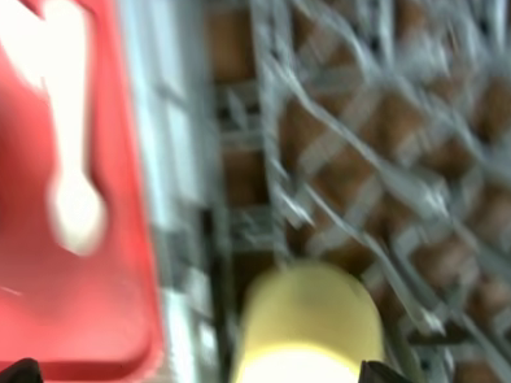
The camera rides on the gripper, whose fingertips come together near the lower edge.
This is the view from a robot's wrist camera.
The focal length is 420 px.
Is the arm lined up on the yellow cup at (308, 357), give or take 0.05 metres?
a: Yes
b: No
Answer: b: No
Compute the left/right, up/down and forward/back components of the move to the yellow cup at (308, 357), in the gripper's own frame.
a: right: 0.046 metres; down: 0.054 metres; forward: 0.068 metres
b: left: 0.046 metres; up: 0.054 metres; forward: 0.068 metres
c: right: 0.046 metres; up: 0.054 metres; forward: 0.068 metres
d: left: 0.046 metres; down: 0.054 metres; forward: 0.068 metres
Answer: a: right: 0.046 metres; down: 0.054 metres; forward: 0.068 metres
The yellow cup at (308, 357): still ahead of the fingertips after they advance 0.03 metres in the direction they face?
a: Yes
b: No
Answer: a: Yes
